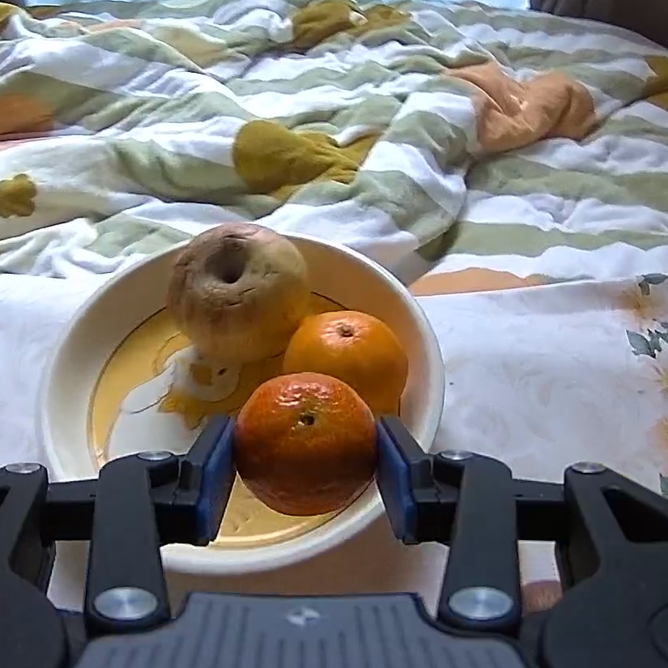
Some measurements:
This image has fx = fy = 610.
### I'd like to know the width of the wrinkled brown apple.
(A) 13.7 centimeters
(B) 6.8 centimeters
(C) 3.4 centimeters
B

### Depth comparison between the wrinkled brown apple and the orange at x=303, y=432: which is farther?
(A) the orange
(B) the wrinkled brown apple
B

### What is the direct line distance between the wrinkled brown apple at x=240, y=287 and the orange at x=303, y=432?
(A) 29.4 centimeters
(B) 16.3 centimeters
B

